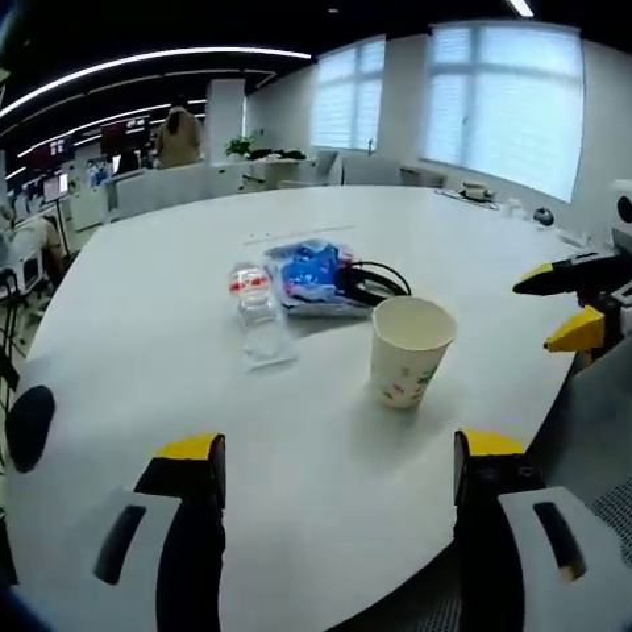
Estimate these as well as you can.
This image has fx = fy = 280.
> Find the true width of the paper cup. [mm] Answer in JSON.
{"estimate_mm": 55}
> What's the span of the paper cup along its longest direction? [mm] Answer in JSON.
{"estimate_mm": 94}
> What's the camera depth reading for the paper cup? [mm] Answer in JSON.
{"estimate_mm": 240}
